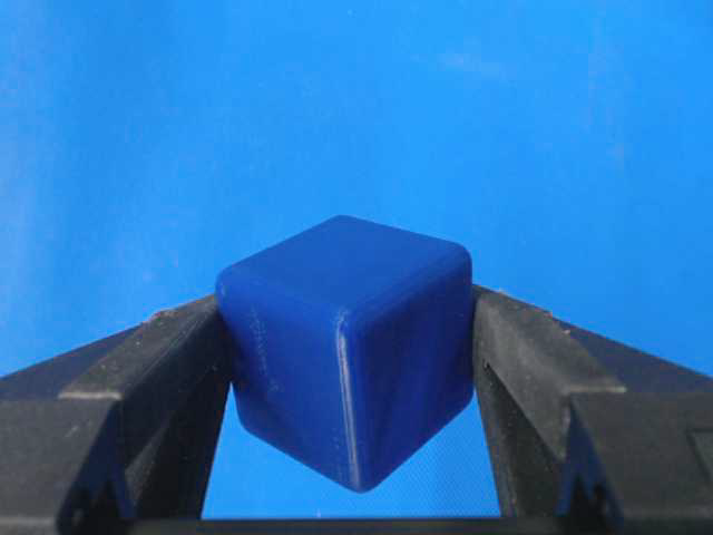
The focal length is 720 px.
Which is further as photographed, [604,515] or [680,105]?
[680,105]

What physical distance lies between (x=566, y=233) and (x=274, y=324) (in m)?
0.186

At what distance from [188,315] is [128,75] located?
0.598 feet

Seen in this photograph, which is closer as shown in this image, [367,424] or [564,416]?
[564,416]

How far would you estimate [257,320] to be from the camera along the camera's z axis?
0.129 metres

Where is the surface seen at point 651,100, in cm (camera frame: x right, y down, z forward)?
(12.5, -7.4, 30.3)

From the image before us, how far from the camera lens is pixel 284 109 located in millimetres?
283

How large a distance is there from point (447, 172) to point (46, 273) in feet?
0.503

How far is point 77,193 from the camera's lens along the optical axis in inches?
10.43

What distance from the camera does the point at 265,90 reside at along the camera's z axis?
0.934 ft

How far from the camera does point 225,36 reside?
0.948 ft

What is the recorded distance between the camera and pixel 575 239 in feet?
0.927

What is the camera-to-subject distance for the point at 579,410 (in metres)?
0.088

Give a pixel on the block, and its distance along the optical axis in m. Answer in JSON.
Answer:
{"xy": [351, 346], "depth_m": 0.115}

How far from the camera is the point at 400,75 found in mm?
293

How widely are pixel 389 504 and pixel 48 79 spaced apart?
201 millimetres

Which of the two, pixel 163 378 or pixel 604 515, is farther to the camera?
pixel 163 378

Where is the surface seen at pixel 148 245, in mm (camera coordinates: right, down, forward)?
(-74, -11, 263)
